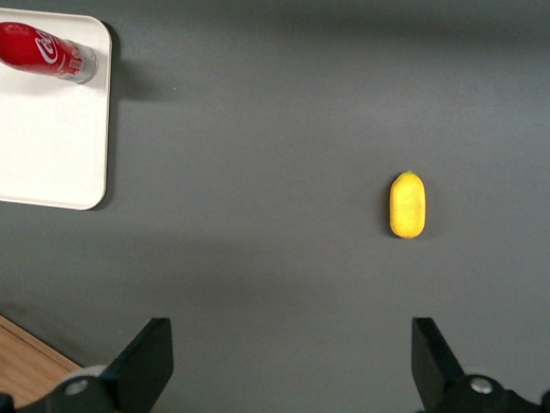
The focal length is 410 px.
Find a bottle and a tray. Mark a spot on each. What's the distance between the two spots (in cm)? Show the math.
Bottle: pixel (36, 49), depth ≈ 45.5 cm
Tray: pixel (33, 148), depth ≈ 58.0 cm
Offset in the image plane ≈ 13.5 cm
Depth offset = 58.0 - 45.5 = 12.5 cm
Total distance = √(offset in the image plane² + depth offset²) = √(13.5² + 12.5²) = 18.4 cm
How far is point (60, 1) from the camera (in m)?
0.561
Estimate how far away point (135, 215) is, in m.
0.587
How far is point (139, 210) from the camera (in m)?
0.586
